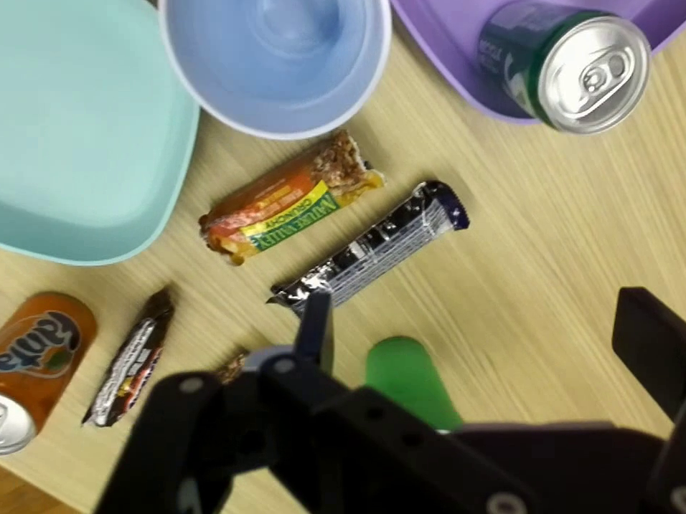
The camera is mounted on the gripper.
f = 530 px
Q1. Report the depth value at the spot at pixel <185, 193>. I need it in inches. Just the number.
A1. 14.7

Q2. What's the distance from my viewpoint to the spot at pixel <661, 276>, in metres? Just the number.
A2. 0.420

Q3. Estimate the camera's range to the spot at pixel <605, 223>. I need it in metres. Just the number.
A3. 0.395

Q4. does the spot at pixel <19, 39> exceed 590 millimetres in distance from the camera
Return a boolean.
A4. false

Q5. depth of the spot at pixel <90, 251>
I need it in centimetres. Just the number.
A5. 35.9

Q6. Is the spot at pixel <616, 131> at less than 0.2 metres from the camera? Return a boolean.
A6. false

